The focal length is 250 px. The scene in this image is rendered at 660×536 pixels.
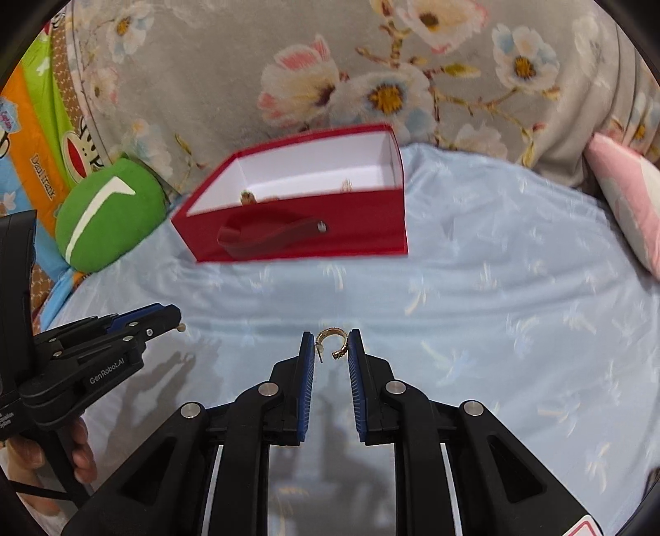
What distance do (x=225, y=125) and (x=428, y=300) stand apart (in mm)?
538

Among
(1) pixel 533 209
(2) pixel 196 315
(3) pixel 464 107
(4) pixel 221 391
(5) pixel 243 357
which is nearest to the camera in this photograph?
(4) pixel 221 391

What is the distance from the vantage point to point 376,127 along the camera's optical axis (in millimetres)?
402

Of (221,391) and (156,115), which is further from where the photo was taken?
(156,115)

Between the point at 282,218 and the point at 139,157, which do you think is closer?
the point at 282,218

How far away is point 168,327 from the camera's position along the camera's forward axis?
16.4 centimetres

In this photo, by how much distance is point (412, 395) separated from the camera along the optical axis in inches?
2.88

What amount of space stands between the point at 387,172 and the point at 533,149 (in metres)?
0.343

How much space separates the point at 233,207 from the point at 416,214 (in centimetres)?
26.2

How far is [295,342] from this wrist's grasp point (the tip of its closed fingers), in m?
0.113

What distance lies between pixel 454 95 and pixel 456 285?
0.393 m

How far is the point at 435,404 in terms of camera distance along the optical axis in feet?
0.234

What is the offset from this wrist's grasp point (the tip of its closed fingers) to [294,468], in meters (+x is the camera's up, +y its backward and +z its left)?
(-0.101, -0.016, 0.028)

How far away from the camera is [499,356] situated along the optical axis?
183 millimetres

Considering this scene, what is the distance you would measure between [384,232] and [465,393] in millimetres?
194

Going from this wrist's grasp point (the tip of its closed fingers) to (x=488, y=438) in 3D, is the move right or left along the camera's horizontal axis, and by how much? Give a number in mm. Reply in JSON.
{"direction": "right", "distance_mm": 44}

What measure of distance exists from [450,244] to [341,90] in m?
0.356

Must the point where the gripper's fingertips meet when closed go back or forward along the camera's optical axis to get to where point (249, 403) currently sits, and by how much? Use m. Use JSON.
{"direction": "back", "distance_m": 0.059}

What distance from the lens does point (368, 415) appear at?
7.0 centimetres

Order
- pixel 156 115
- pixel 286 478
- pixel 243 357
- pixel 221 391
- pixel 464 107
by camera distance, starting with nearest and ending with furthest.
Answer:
pixel 286 478 → pixel 221 391 → pixel 243 357 → pixel 464 107 → pixel 156 115

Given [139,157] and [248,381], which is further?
[139,157]

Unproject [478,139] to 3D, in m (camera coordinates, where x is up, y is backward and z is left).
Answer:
(0.295, -0.425, -0.315)

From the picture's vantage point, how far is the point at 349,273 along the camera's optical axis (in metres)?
0.291

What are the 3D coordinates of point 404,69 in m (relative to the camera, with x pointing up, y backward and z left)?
(0.379, -0.339, -0.132)

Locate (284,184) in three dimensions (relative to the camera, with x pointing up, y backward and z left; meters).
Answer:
(0.186, -0.487, 0.094)

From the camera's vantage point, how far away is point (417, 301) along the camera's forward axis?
24.9 centimetres

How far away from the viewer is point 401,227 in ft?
0.919
